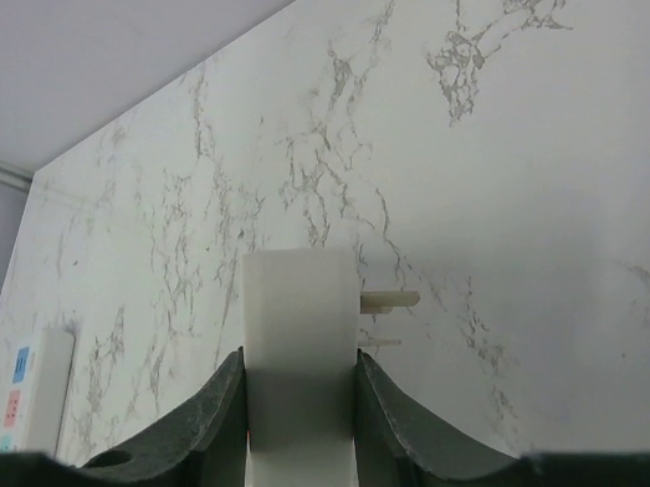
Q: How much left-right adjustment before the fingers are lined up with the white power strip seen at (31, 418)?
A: 0.244m to the left
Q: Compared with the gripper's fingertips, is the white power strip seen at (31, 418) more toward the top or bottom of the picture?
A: bottom
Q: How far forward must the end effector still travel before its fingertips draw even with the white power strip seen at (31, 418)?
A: 0.115m
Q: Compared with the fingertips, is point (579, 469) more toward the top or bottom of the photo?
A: bottom
